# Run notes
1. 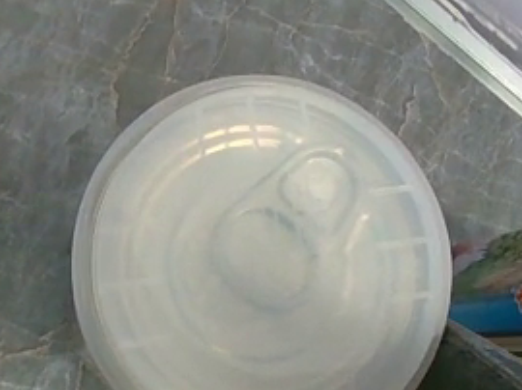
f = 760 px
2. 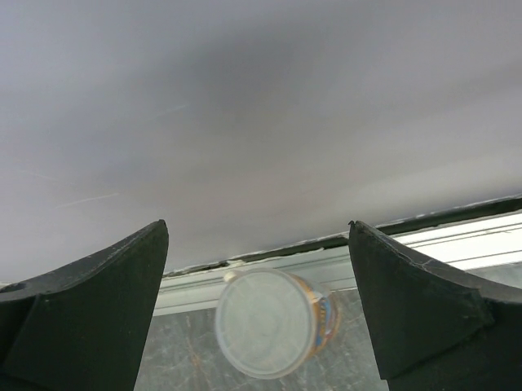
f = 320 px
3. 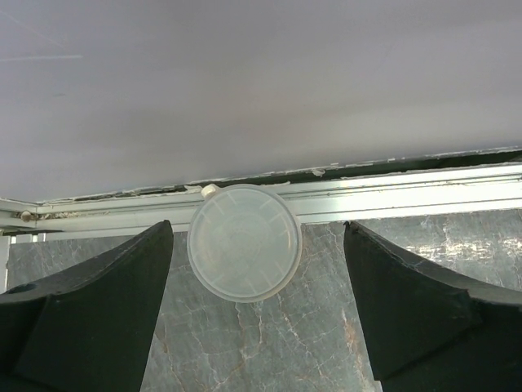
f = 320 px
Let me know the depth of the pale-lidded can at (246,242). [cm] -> Around 17.7 centimetres.
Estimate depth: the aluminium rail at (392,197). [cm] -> Around 34.8 centimetres.
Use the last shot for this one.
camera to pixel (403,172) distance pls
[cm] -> Around 35.8 centimetres.
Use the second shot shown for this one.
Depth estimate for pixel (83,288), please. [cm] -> Around 7.9 centimetres.
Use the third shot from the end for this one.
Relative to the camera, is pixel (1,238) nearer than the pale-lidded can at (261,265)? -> No.
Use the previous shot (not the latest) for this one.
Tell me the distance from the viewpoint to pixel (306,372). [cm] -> Around 31.1 centimetres.
